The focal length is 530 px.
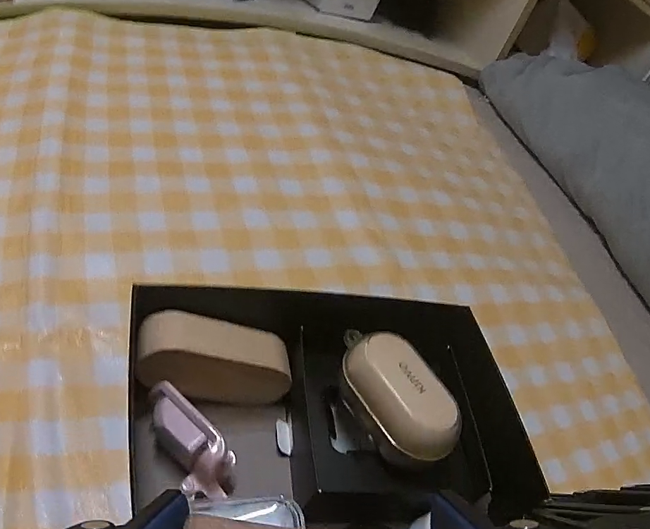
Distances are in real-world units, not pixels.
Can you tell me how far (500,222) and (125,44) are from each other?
0.431m

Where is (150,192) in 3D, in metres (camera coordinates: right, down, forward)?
(-0.128, -0.057, 0.377)

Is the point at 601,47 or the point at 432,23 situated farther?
the point at 601,47

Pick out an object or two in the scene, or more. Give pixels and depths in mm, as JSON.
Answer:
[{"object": "yellow checked cloth", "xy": [30, 216], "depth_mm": 322}, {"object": "black box", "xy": [484, 391], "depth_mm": 279}]

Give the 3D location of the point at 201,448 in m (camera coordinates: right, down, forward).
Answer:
(-0.056, 0.081, 0.222)

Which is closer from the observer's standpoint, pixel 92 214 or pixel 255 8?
pixel 92 214

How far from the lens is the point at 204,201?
389 mm

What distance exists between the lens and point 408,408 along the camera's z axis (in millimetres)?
238

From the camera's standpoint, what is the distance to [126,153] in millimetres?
397

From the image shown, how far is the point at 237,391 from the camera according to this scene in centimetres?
27.2

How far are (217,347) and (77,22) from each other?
0.439 m

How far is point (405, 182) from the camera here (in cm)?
49.6

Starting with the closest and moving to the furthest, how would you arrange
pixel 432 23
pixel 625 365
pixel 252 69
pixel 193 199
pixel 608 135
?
1. pixel 193 199
2. pixel 625 365
3. pixel 252 69
4. pixel 608 135
5. pixel 432 23

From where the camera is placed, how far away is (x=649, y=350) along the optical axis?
0.491 m

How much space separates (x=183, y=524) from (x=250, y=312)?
16.4 cm

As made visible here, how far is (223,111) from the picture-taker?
0.476m

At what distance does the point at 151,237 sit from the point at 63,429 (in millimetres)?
151

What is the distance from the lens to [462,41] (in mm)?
819
